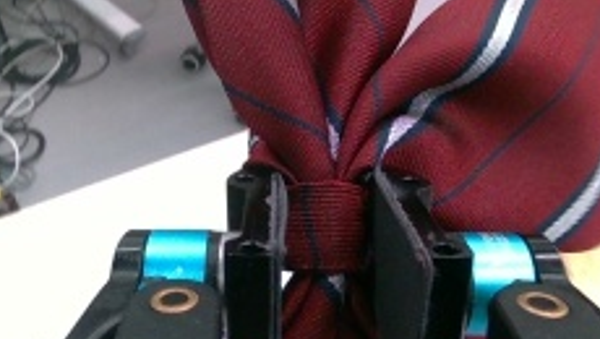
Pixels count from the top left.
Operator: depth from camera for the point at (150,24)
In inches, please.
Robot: 64.1 in
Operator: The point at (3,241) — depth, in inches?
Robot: 13.1 in
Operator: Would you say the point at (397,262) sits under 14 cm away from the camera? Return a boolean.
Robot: true
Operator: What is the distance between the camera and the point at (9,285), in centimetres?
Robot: 30.3 cm
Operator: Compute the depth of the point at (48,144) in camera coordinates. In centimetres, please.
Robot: 128.1 cm
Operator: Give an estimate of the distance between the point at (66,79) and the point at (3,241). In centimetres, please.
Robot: 122.1 cm
